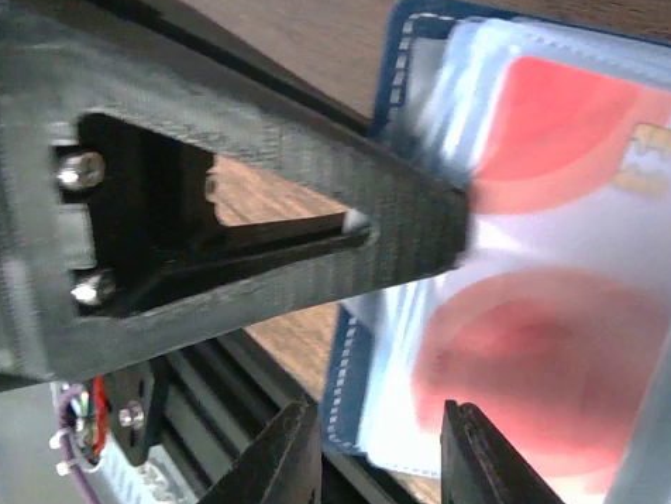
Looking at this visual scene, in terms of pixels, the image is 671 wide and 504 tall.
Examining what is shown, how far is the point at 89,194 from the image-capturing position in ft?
0.305

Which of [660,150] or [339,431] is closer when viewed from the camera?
[660,150]

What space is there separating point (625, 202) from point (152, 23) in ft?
0.303

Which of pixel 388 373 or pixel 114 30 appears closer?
pixel 114 30

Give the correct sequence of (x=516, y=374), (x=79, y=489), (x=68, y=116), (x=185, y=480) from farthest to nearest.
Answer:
1. (x=79, y=489)
2. (x=185, y=480)
3. (x=516, y=374)
4. (x=68, y=116)

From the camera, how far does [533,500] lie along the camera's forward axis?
6.0 cm

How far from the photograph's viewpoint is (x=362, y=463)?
0.201 m

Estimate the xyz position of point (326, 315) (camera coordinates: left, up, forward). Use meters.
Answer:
(0.003, -0.023, 0.204)

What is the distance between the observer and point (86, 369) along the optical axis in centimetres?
10.3

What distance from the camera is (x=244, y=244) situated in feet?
0.382

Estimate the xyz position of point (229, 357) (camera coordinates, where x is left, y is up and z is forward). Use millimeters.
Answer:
(49, -49, 261)

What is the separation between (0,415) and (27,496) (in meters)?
0.091

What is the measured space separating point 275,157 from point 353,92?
10.6 cm

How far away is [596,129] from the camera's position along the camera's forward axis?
86 millimetres

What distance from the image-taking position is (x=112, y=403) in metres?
0.323

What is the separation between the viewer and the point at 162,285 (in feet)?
0.352

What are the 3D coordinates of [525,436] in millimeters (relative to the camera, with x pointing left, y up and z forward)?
(-39, -38, 110)

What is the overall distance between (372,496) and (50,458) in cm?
35.7

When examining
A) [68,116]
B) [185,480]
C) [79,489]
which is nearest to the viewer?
[68,116]

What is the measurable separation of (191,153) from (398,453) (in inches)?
3.08

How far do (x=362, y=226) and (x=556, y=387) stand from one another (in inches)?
2.02

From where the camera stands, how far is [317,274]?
3.84 inches

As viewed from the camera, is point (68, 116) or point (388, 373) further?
point (388, 373)
